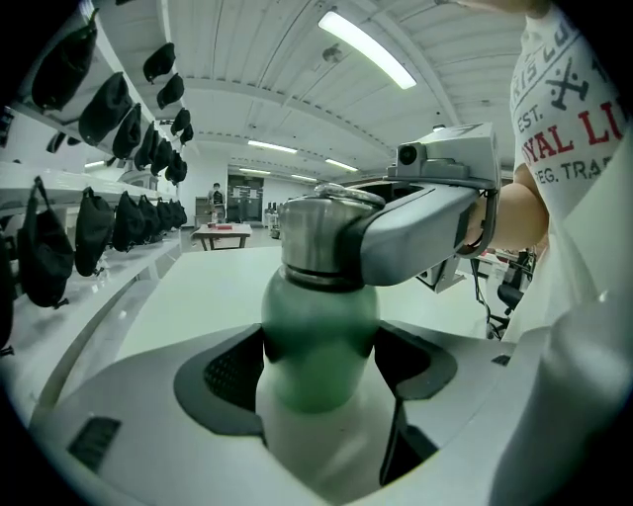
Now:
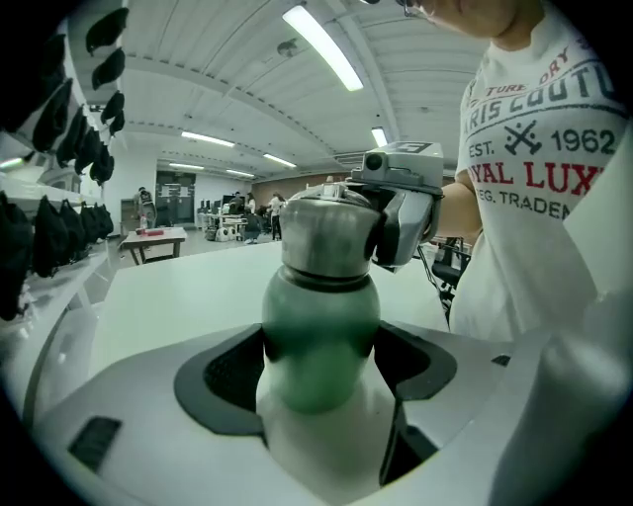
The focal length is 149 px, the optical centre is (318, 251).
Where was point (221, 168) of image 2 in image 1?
[286, 173]
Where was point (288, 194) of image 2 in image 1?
hidden
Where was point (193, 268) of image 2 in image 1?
[247, 258]
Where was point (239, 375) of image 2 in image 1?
on the gripper
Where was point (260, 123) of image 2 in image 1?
[320, 129]
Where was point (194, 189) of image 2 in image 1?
[262, 191]
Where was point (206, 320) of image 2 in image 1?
[242, 300]
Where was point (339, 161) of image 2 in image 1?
hidden
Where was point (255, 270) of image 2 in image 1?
hidden
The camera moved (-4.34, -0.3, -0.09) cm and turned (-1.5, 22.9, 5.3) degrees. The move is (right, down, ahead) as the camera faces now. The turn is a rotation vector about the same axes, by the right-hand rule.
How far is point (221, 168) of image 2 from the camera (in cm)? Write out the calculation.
Match in image 1: (286, 173)
Lens distortion: too large to triangulate
Estimated depth: about 443.7 cm
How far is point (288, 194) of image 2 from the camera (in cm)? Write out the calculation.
Match in image 1: hidden, so can't triangulate
Estimated depth: about 473.5 cm
